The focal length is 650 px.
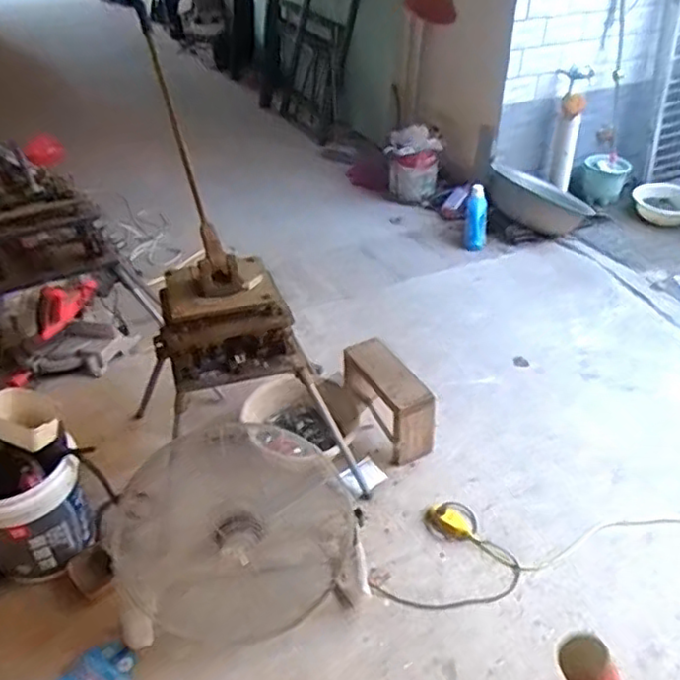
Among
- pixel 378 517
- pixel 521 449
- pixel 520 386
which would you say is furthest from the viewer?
pixel 520 386

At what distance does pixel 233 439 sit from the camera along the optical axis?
5.261 feet

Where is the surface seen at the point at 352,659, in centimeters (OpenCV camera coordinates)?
(3.1, 79.2, 160.0)

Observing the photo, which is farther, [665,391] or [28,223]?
[665,391]

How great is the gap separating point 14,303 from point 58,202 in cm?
59.7

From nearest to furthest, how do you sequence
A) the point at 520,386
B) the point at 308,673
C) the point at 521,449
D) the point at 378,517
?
the point at 308,673, the point at 378,517, the point at 521,449, the point at 520,386

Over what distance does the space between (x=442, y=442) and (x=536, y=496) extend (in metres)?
0.364

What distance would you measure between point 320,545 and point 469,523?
0.445 metres

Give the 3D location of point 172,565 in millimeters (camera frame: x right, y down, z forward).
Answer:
(-451, 611, 1777)

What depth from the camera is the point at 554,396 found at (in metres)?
2.363

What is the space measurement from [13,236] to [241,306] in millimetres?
802

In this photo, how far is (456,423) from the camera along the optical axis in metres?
2.279

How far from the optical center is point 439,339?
2.607 meters

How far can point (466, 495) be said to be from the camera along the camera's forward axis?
2.006 meters

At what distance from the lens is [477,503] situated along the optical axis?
77.80 inches

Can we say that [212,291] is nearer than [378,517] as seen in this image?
Yes

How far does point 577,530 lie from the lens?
186.1 centimetres

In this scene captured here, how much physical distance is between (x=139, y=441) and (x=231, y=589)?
79.6 cm

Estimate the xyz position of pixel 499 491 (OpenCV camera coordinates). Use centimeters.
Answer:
(50.1, 47.6, 202.7)

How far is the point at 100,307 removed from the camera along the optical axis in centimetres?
272.8

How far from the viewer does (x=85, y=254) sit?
210.5cm

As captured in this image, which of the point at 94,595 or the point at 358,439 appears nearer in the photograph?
the point at 94,595

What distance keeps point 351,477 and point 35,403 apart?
93.1 centimetres
